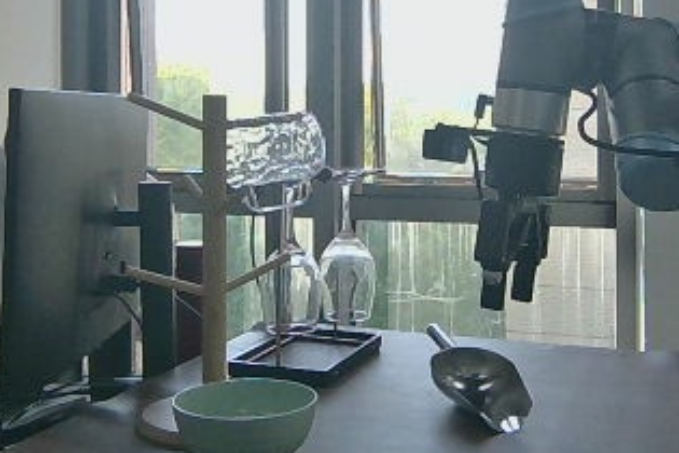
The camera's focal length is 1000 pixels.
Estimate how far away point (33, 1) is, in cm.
319.1
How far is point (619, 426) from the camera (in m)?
1.026
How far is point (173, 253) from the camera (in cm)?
129.2
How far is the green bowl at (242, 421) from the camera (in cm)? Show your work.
Real size ≈ 11.6 cm
Edge pixels: (177, 424), (309, 424)
Size in pixels = 309 - 177 = 132 px
Depth = focal length · real size / size in pixels = 1000 · 11.6 / 132 = 87.9 cm
